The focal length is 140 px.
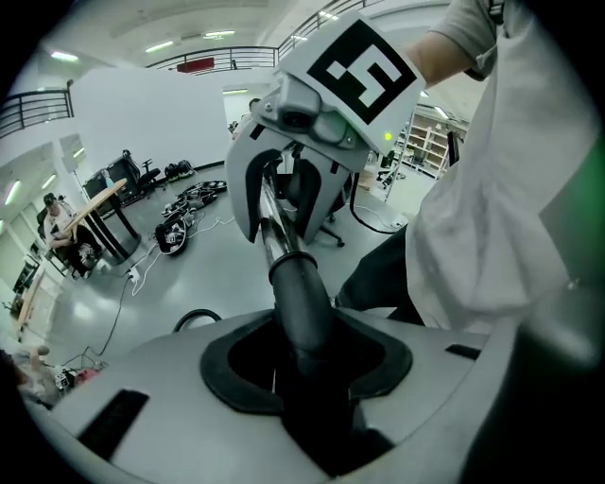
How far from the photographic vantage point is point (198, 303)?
85.1 centimetres

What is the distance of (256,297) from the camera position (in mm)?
928

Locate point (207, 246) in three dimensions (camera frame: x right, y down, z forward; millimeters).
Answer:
(-922, 66, 1245)

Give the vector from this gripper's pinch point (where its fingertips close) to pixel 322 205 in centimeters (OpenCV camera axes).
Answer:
(1.2, -8.7, 2.8)

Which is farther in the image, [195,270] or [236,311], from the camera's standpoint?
[195,270]

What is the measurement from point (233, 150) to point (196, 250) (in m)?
1.471

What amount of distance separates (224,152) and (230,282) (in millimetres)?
3733

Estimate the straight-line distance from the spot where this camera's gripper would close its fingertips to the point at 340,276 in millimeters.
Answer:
1016

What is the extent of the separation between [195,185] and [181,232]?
4.398 feet

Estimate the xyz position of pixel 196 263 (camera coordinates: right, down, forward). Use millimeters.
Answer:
(-945, 212, 1097)

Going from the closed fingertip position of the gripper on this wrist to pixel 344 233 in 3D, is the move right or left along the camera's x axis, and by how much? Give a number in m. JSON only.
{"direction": "right", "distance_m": 0.418}

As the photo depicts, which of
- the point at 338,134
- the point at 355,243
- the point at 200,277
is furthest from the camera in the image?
the point at 355,243

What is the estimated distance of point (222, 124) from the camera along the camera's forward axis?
271.3 cm

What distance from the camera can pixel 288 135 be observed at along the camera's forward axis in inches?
4.00

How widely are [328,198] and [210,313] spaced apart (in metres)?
1.029

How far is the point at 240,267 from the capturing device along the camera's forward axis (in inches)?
43.43

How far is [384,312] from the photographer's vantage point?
0.853 metres

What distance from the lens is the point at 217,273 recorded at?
104.2cm

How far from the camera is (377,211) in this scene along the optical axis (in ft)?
5.756

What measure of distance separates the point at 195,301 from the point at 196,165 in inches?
144.89

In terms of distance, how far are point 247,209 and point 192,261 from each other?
1377mm

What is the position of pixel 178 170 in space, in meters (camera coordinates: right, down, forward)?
(-2.926, -1.626, 2.551)

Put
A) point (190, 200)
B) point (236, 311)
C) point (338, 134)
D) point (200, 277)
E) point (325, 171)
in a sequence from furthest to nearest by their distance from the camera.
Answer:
point (190, 200) → point (200, 277) → point (236, 311) → point (325, 171) → point (338, 134)

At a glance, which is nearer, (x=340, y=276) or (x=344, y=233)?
(x=340, y=276)

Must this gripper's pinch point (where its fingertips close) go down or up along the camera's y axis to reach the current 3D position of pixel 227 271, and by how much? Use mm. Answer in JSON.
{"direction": "down", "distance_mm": 207}

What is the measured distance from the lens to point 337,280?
3.397 ft

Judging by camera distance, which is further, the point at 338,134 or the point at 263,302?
the point at 263,302
